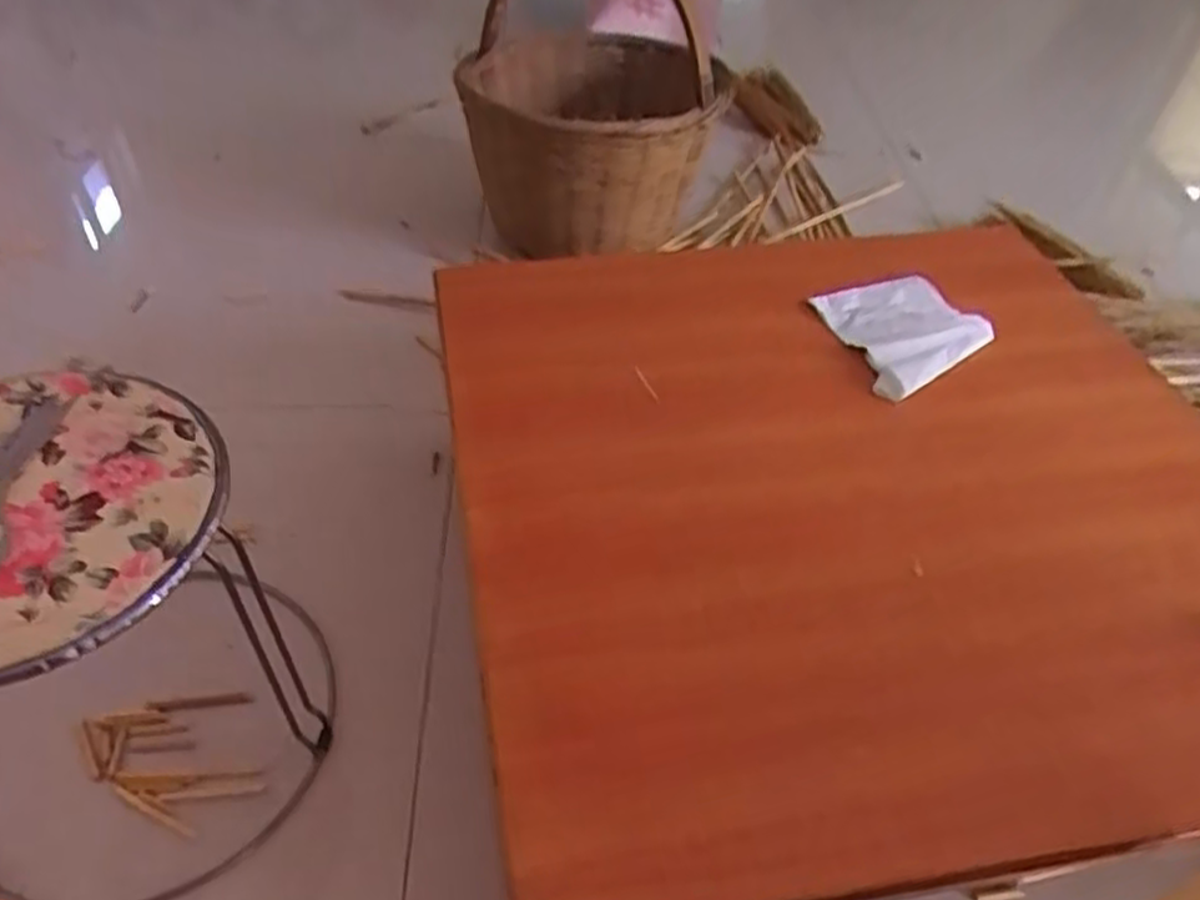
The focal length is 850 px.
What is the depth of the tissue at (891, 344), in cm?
88.1
